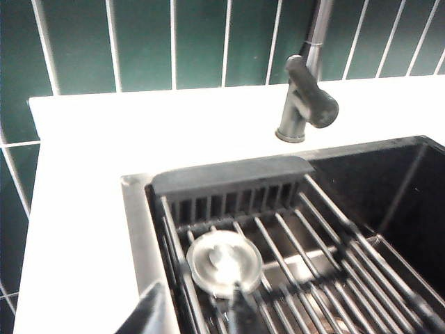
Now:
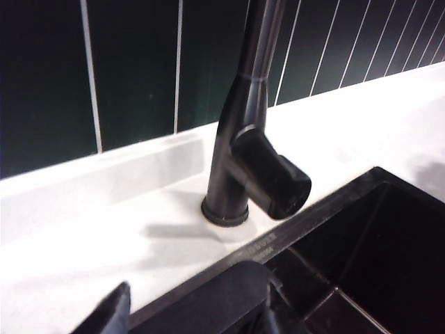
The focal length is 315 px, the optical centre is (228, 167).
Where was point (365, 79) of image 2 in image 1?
[436, 73]
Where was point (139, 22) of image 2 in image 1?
[255, 13]
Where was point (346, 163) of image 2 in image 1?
[397, 130]
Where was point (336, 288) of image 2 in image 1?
[379, 235]
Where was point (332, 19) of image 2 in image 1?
[396, 18]
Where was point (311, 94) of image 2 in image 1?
[378, 76]
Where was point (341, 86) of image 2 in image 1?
[408, 75]
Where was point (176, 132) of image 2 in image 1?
[267, 84]
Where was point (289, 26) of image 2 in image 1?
[357, 21]
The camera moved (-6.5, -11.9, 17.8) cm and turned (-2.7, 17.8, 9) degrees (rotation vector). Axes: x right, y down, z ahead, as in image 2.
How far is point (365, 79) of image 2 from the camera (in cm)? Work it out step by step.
Same point in image 1: (436, 73)
Lens distortion: small
Without the rotation = (436, 73) rotated by (2.7, -17.8, -9) degrees = (303, 49)
Shift in x = 303 - 365 = -62 px
Pixels from centre = 303 - 228 = 75 px
Depth = (focal length * move right - pixels from centre * move ahead) / shift = (315 * (-6.5) - 75 * 17.8) / (-62) = (-2047.5 - 1335) / (-62) = -3382.5 / (-62) = 54.6 cm
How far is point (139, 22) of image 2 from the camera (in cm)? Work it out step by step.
Same point in image 1: (255, 13)
Lens distortion: small
Without the rotation = (255, 13) rotated by (2.7, -17.8, -9) degrees = (128, -6)
Shift in y = -6 - 22 = -28 px
Pixels from centre = -6 - 167 = -173 px
Depth = (focal length * move down - pixels from centre * move ahead) / shift = (315 * (-11.9) - (-173) * 17.8) / (-28) = (-3748.5 - (-3079.4)) / (-28) = -669.1 / (-28) = 23.9 cm
